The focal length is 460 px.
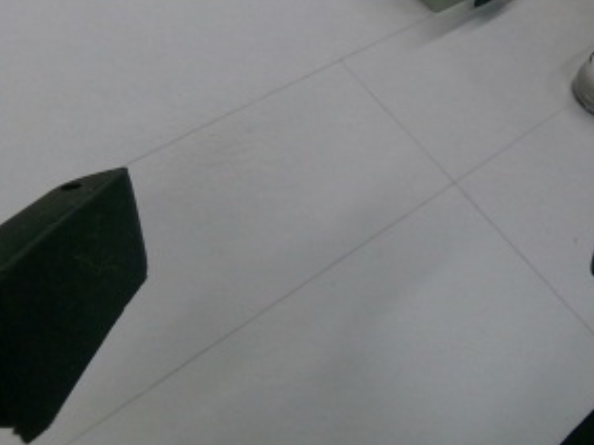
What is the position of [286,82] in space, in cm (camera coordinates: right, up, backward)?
(-0.5, 7.2, -23.7)

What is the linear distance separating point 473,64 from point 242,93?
0.128 m

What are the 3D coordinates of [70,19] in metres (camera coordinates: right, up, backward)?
(-0.121, 0.109, -0.254)

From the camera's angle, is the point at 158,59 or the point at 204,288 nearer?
the point at 204,288

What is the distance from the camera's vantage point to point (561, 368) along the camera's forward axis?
175 mm

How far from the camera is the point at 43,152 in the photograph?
21.7 cm

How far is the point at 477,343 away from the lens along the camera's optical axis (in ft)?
0.588

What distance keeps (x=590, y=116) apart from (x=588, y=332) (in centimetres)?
12.0

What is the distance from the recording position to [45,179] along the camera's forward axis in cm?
21.1

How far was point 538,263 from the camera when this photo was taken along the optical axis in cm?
19.4

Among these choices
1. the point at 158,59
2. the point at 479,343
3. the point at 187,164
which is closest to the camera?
the point at 479,343

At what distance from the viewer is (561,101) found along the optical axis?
234 mm

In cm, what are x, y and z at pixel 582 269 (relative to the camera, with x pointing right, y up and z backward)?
(12.8, -2.1, -19.3)

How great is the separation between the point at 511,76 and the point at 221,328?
0.659ft

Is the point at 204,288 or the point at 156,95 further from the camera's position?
the point at 156,95

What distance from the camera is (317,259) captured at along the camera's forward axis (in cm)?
19.5

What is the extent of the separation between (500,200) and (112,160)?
18.1 centimetres

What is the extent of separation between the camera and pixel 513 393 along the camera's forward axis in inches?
6.71

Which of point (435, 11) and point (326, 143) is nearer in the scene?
point (326, 143)

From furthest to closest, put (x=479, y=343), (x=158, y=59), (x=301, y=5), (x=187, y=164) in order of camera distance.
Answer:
(x=301, y=5) > (x=158, y=59) > (x=187, y=164) > (x=479, y=343)

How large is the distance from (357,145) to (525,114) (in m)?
0.094

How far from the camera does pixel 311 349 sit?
17.8 cm

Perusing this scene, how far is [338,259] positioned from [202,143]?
0.281 ft
